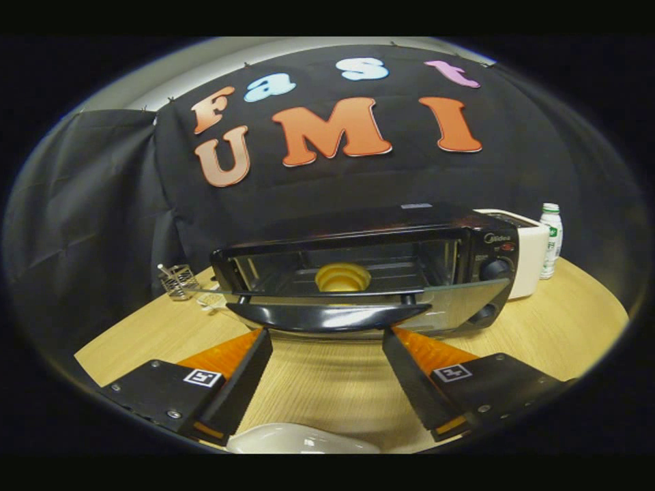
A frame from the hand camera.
[INFO] pixel of the light wooden table: x=319, y=389
[INFO] real distance the point at x=270, y=175 to the point at x=430, y=356: 80.5 centimetres.
